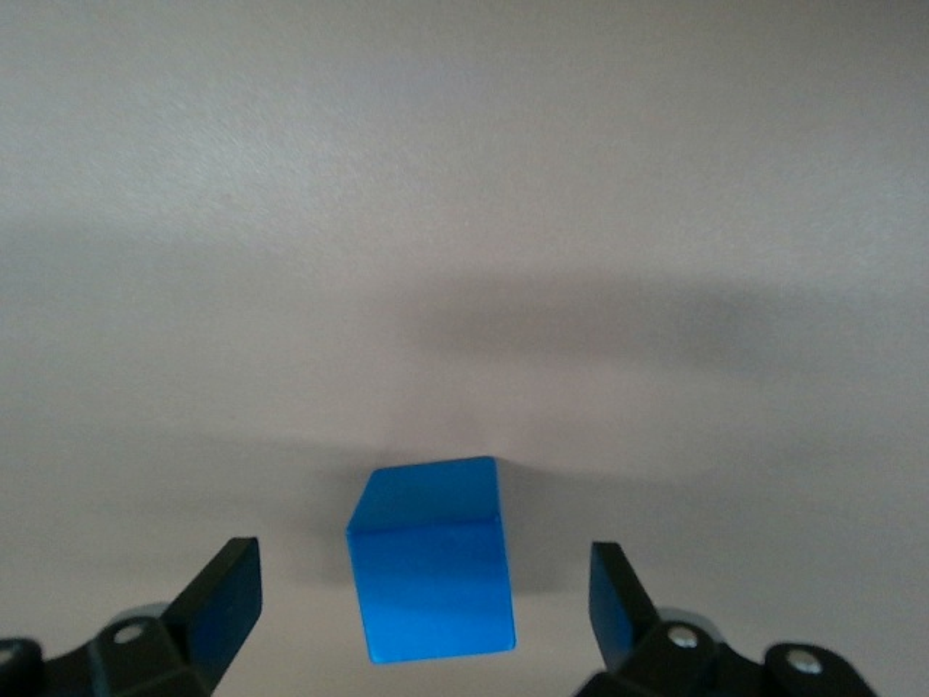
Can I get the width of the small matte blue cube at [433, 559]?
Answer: about 49 millimetres
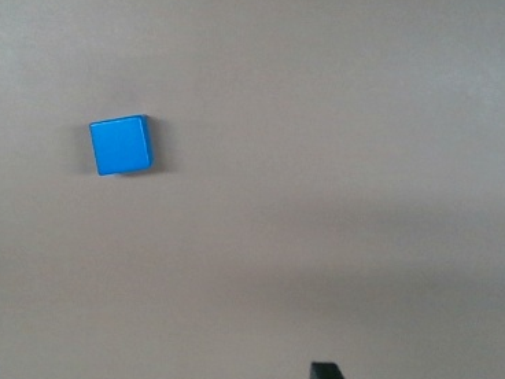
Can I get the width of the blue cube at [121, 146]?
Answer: about 57 millimetres
